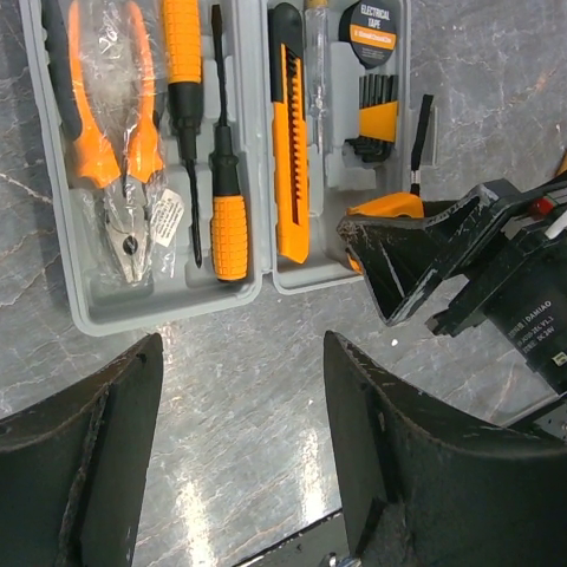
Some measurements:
The off-center distance of the utility knife located at (289, 155) from the gripper centerline is 3.0 cm right.
Projected onto the approach axis, the distance from the fingertips to the utility knife located at (289, 155) comes to 17.6 cm.
